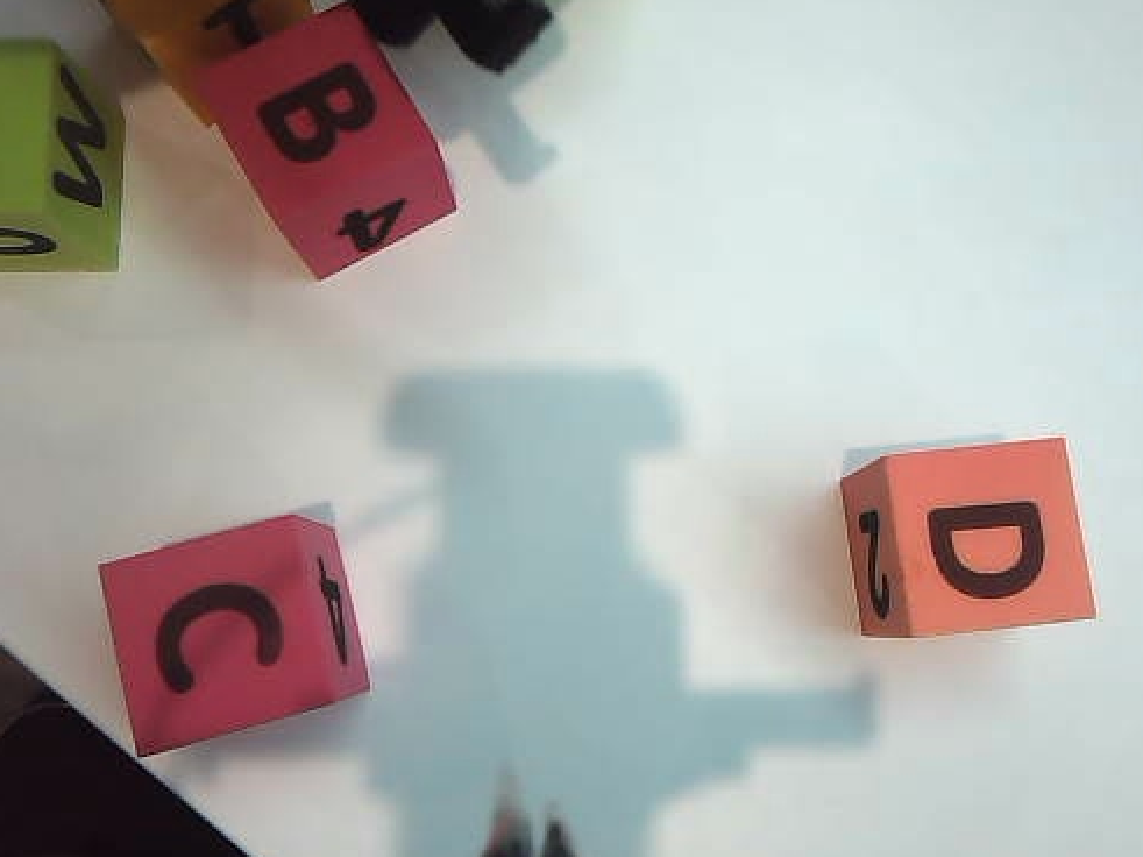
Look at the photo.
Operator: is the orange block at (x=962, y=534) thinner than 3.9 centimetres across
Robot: Nope
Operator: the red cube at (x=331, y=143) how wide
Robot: 5.0 centimetres
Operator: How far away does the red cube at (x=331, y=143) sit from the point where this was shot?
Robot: 30.0 centimetres
